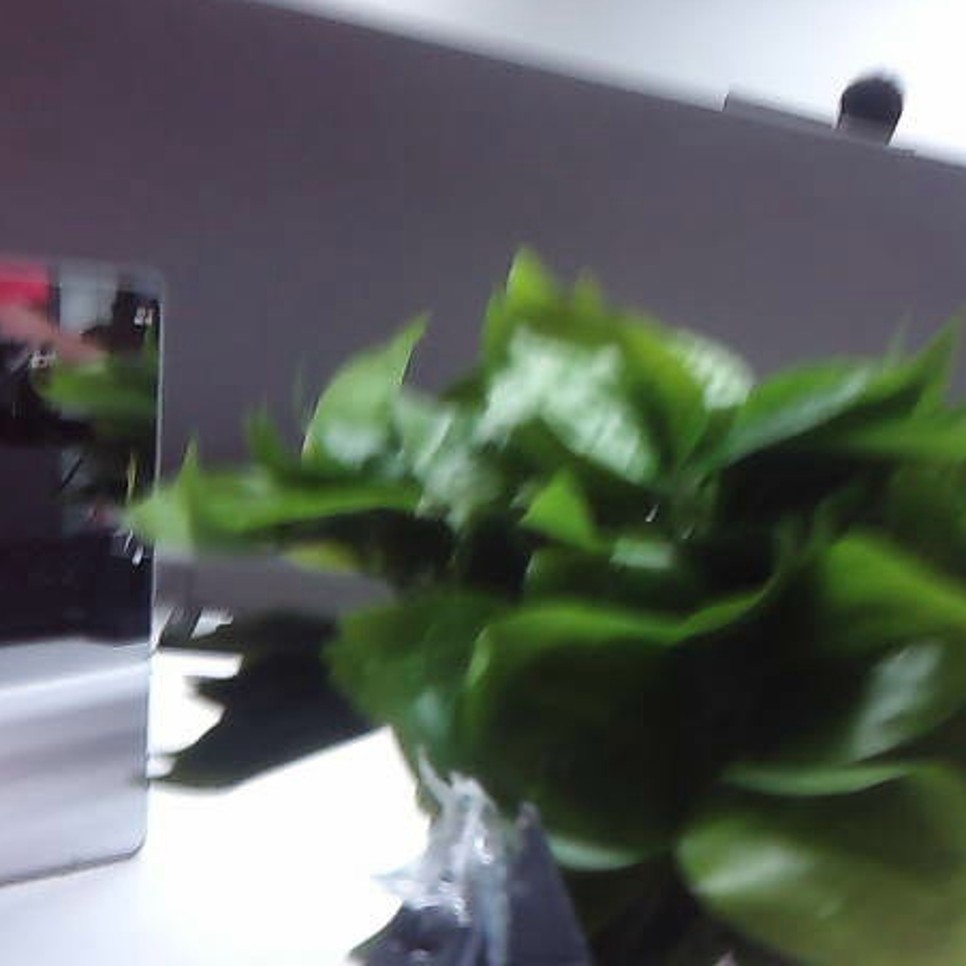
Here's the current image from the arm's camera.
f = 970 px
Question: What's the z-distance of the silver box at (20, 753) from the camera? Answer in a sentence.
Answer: From where the picture was taken, the silver box at (20, 753) is about 387 mm away.

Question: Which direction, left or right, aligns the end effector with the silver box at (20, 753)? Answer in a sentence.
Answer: Relative to the end effector, the silver box at (20, 753) falls on the left.

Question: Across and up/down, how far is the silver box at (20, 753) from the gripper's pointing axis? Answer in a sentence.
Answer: Aligning the claw with the silver box at (20, 753) in the end effector's frame takes 220 mm to the left and 212 mm down.

